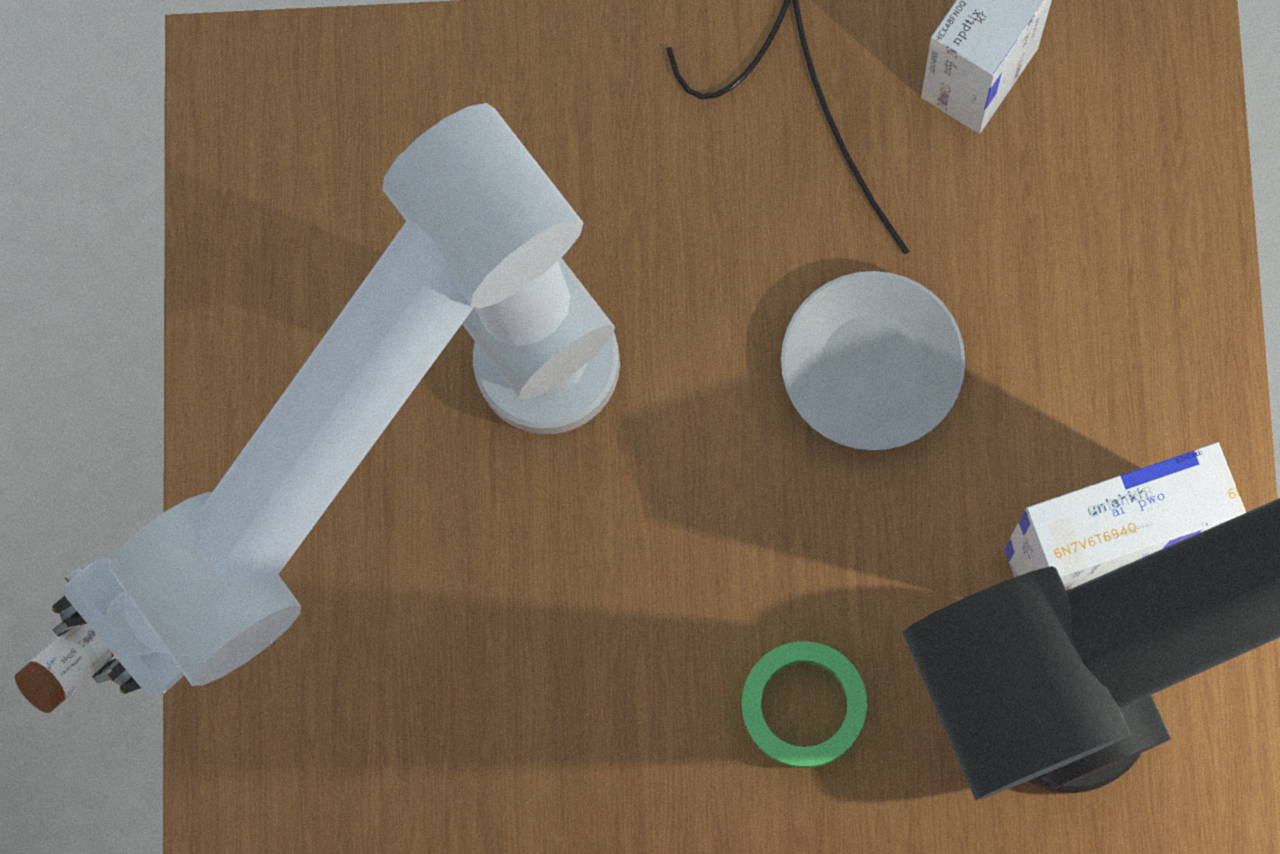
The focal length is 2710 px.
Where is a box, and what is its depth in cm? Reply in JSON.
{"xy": [1125, 517], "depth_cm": 219.3}
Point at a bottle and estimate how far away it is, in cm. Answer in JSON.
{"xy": [62, 667], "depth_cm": 222.5}
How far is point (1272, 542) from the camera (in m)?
1.71
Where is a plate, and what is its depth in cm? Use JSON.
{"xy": [873, 360], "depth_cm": 245.2}
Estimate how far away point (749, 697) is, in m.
2.38
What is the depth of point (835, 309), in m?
2.46
